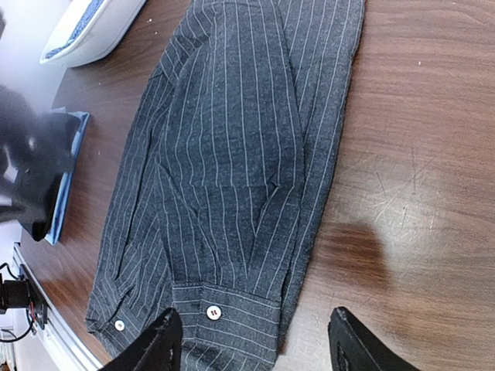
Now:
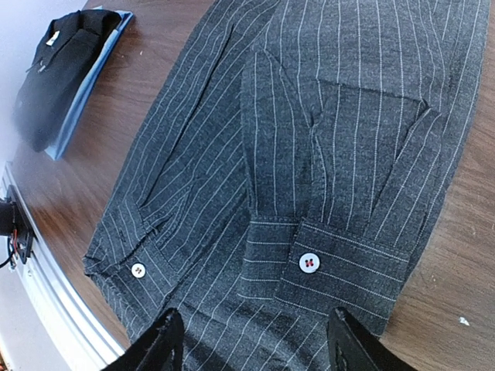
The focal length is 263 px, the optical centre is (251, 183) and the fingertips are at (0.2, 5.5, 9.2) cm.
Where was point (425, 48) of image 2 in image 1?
[270, 133]
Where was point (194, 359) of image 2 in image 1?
out of view
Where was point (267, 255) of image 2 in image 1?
[186, 309]
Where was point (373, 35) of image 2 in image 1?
[223, 140]
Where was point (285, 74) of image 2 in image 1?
[173, 183]
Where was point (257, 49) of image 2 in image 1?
[156, 162]
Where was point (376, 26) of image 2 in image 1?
[224, 131]
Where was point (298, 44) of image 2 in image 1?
[176, 158]
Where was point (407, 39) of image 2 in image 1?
[250, 134]
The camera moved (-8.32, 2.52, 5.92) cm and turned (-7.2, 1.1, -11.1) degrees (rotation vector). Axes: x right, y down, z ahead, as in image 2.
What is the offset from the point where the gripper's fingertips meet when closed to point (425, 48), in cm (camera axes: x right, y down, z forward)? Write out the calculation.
Match in image 1: (270, 133)
Lens distortion: too large to triangulate
Depth by eye ≈ 11.9 cm
Right of the camera ≈ 10.4 cm
Down from the camera ≈ -8.2 cm
From the fingertips = (right, down, depth) - fingertips = (10.4, -8.2, 11.9) - (0.2, 5.5, 9.2) = (10.2, -13.7, 2.7) cm
Is that point where the fingertips would close? no
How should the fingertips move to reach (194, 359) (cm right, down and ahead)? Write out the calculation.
Match in image 1: out of view, so can't triangulate
Depth by eye ≈ 15.2 cm
Right of the camera ≈ -4.0 cm
Down from the camera ≈ 12.3 cm
From the fingertips = (right, down, depth) - fingertips = (-4.0, 12.3, 15.2) - (0.2, 5.5, 9.2) = (-4.2, 6.8, 6.0) cm
Is that point where the fingertips would close? no
